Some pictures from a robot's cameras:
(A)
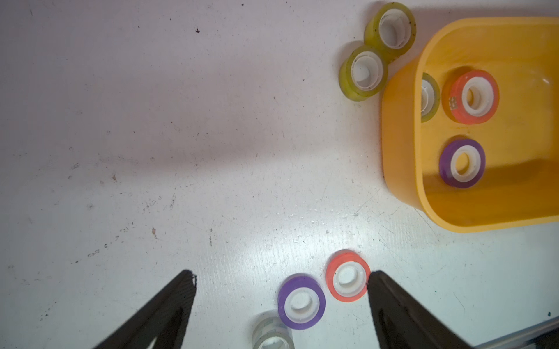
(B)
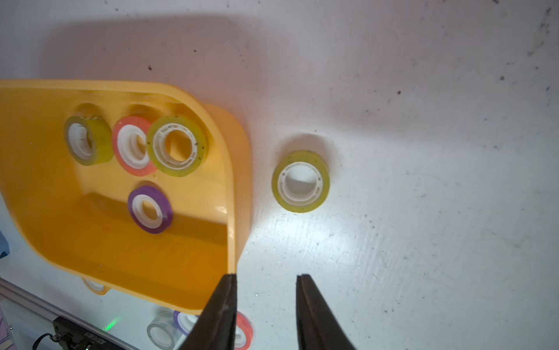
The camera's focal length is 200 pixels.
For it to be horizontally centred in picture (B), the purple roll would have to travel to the right.
